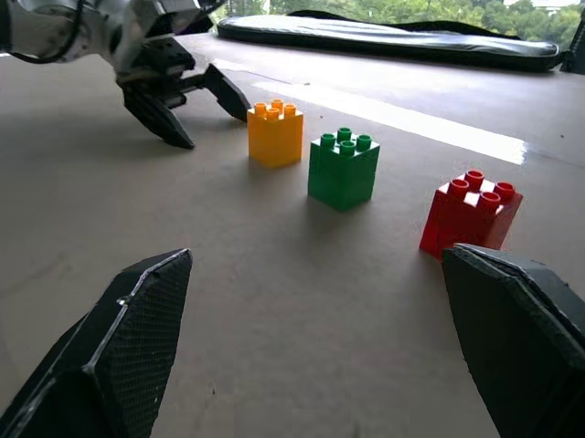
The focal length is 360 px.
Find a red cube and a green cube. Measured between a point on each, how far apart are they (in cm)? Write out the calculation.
Red cube: pixel (473, 209), depth ≈ 16.7 cm
Green cube: pixel (344, 160), depth ≈ 21.1 cm
Offset in the image plane ≈ 6.2 cm
Depth offset = 21.1 - 16.7 = 4.4 cm
Distance = sqrt(offset in the image plane^2 + depth offset^2) = sqrt(6.2^2 + 4.4^2) = 7.6 cm
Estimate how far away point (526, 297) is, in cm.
6.6
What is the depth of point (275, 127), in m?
0.27
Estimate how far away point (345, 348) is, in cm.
14.3
